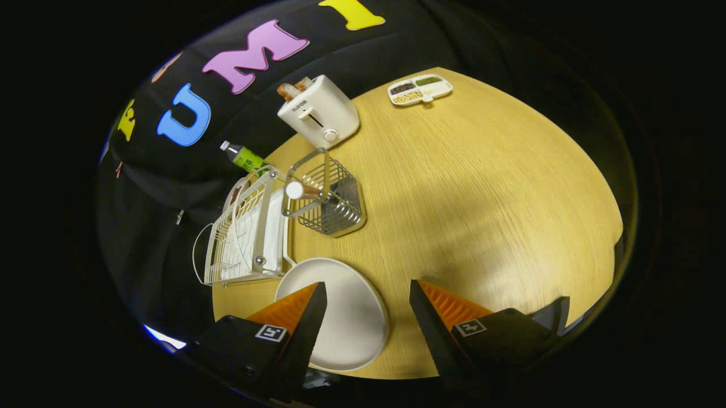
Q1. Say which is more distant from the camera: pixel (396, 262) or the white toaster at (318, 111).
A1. That would be the white toaster at (318, 111).

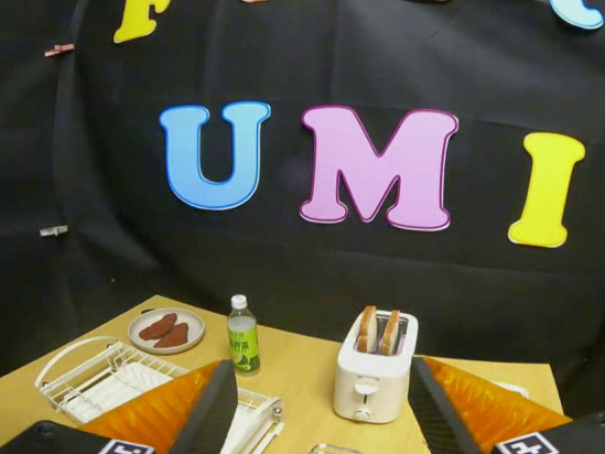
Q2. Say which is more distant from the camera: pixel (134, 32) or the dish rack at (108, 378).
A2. That would be pixel (134, 32).

